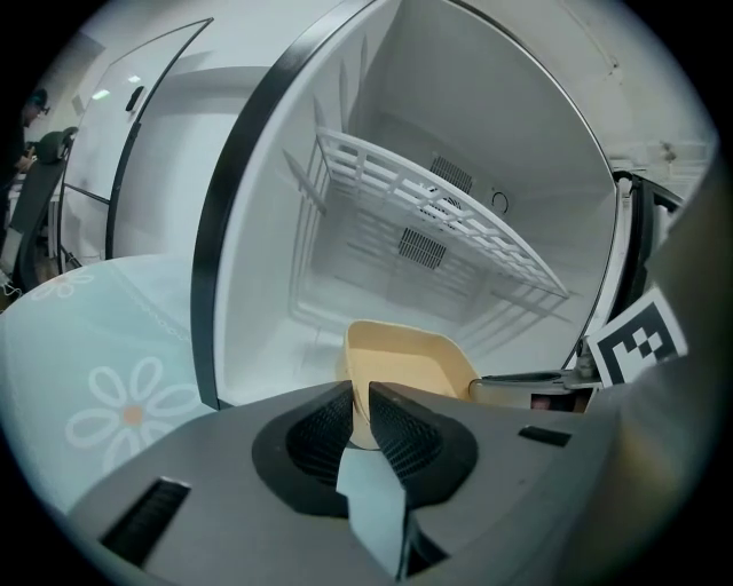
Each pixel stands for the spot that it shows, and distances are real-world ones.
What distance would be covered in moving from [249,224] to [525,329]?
0.36 m

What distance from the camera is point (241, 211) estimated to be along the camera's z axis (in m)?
0.07

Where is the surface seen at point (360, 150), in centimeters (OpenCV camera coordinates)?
(-0.5, -9.9, 10.0)

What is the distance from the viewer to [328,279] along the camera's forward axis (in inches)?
11.29

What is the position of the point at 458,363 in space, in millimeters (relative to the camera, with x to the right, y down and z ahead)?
(108, 84, 182)

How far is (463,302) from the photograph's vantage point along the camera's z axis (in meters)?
0.33

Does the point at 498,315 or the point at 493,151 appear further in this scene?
the point at 498,315

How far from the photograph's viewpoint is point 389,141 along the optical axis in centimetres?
22.9

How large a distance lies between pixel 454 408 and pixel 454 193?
0.14 m

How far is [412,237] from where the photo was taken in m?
0.28

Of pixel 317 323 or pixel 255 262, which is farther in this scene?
pixel 317 323

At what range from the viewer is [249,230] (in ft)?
0.26

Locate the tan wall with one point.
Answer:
[363, 395]

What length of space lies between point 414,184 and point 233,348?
184 mm

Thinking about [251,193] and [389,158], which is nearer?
[251,193]

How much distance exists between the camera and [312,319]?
28.1 cm

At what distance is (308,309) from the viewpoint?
290mm

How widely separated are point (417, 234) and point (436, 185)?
0.18 m
